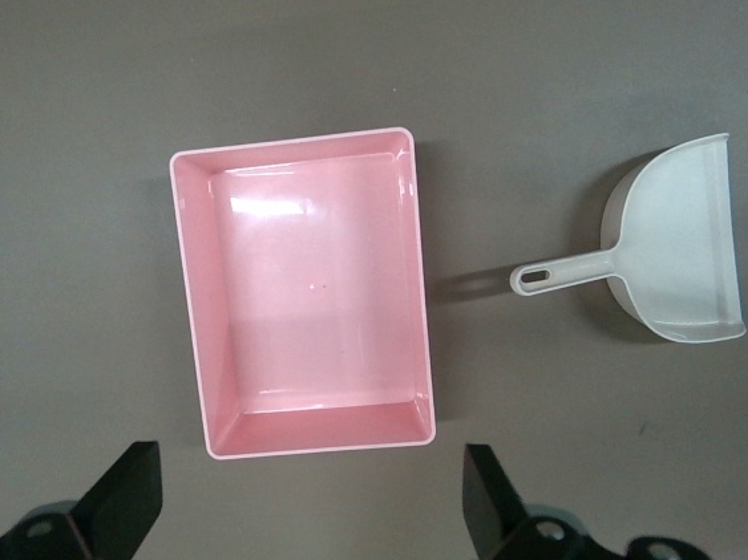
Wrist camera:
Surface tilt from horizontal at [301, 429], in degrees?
84
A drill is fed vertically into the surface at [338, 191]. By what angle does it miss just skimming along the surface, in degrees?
90
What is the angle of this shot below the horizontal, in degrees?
84
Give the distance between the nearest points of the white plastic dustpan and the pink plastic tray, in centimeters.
9.1
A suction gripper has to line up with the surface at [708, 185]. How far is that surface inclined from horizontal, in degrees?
1
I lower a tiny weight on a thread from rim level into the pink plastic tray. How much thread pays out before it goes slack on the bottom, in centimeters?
8.9
